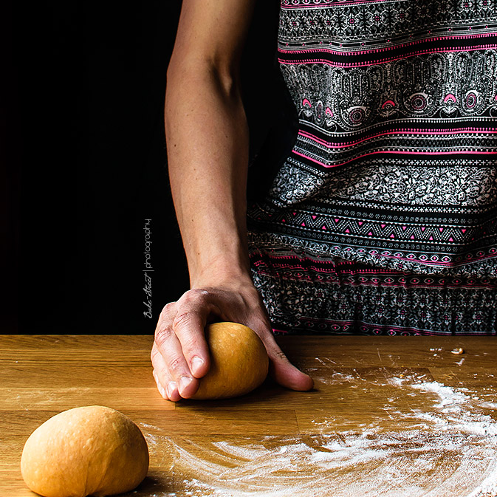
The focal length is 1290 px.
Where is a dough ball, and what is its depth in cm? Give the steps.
Position in the image: (85, 455)
Edges: (21, 462), (147, 447)
Apparent size = √((147 − 21)² + (462 − 447)²) = 127 px
Physical size ≈ 10.5 cm
Distance from the camera = focal length × physical size ÷ apparent size = 1290 × 10.5 ÷ 127 = 106.7 cm
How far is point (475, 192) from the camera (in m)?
1.481
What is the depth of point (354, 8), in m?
1.460
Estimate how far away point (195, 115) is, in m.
1.495
